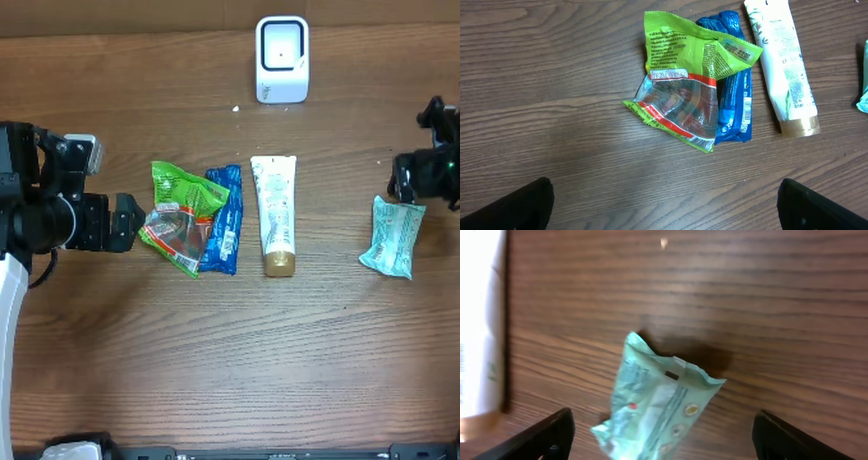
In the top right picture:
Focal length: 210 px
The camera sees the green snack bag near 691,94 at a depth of 0.273 m.
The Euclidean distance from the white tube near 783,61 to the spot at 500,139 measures 0.387 m.
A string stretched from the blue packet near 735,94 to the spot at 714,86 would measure 0.048 m.
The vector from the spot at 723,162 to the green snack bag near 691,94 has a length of 0.116 m.
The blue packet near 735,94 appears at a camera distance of 0.279 m.
